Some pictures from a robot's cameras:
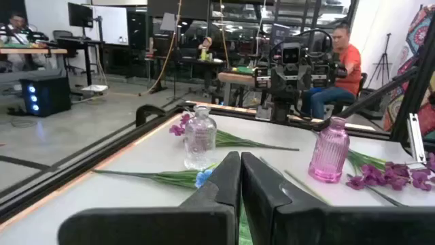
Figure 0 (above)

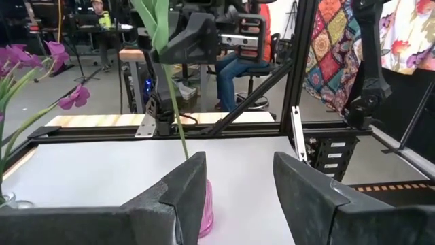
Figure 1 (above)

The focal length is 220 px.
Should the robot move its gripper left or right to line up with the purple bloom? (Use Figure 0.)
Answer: right
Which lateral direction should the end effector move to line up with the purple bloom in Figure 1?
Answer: left
